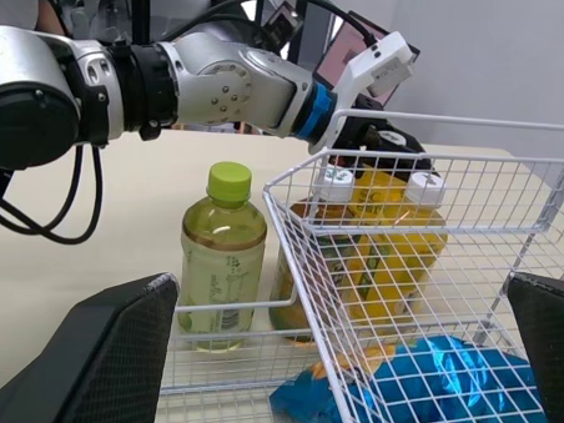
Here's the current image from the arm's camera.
Roughly how much farther back than pixel x=69, y=343 is pixel x=398, y=45, in m?
0.299 m
Roughly how much farther back than pixel x=348, y=394 is pixel x=267, y=116, in m?
0.224 m
Give the depth of pixel x=189, y=64 relative to the camera. I need it in m.
0.345 m
distance camera pixel x=248, y=65
I need it in m.
0.361 m
Pixel x=267, y=116 from pixel x=119, y=55, distance, in m?
0.117 m
Depth to pixel x=119, y=55, please. I need it in m.
0.326 m
